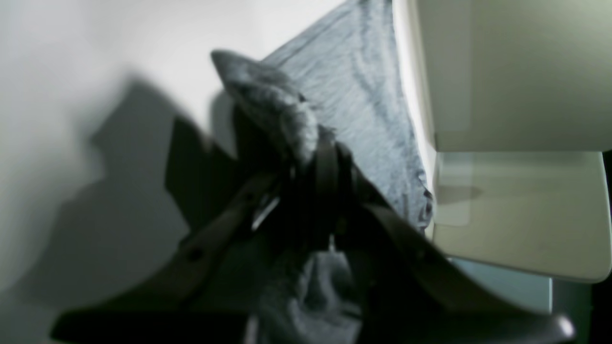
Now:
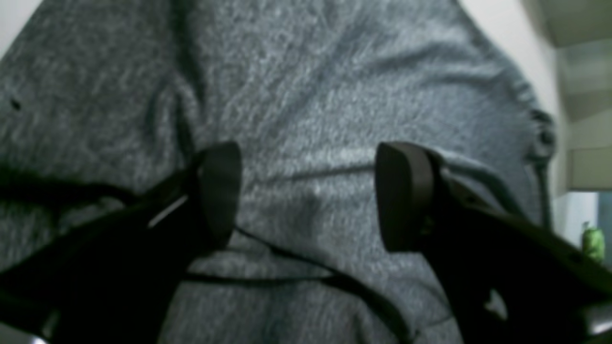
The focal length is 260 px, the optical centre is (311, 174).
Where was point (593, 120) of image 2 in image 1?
[452, 204]
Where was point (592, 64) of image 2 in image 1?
[455, 166]
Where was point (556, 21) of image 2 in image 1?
[438, 134]
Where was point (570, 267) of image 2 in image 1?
on the gripper
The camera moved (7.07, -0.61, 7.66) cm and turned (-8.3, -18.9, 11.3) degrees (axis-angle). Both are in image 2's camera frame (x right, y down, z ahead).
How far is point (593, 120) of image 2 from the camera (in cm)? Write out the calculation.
Match in image 1: (452, 204)
Lens distortion: too large to triangulate
Depth by eye ≈ 63.7 cm
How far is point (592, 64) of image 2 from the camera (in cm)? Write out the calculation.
Match in image 1: (455, 166)
Lens distortion: too large to triangulate
Depth by eye ≈ 64.4 cm
